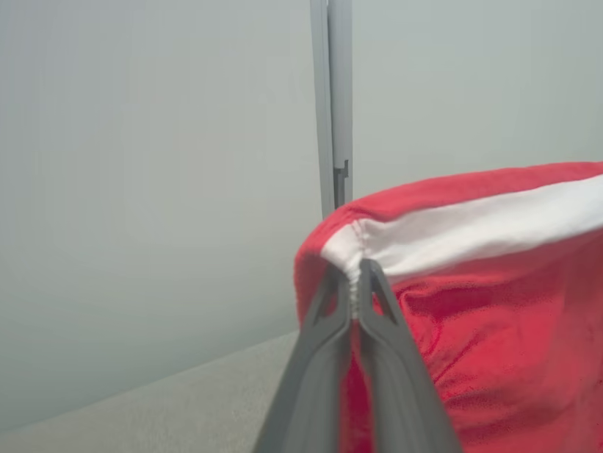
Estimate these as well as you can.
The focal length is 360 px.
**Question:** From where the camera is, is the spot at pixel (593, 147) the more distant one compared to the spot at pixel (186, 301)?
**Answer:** Yes

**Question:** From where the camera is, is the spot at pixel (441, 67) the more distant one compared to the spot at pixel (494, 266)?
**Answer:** Yes

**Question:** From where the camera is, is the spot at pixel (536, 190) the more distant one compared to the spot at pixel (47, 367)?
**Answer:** No

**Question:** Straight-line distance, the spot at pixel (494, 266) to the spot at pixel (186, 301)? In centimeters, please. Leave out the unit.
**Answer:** 61.1

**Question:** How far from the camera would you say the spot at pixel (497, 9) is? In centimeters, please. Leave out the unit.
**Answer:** 69.7

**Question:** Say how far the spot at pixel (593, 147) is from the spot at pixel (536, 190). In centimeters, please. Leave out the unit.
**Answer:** 121.2

